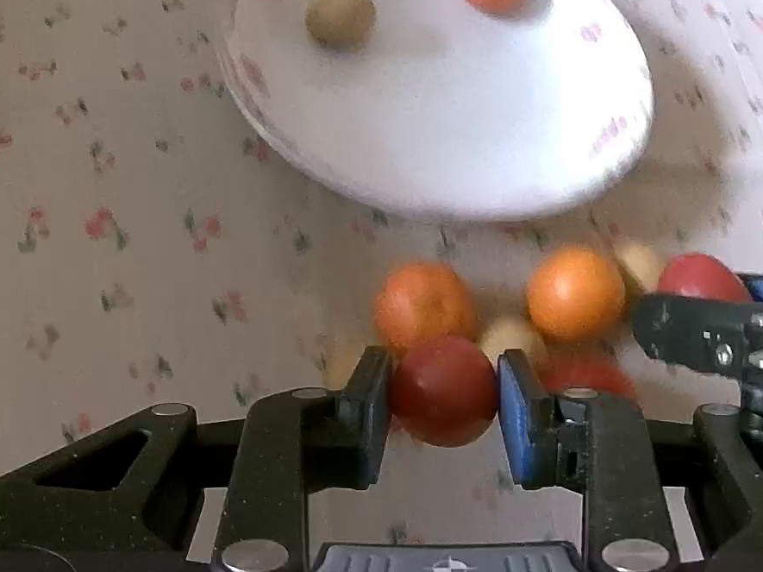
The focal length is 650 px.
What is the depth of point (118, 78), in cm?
25.2
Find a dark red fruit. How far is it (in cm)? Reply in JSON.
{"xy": [445, 391], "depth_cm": 13.8}
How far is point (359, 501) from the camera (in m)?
0.190
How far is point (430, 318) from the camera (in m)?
0.202
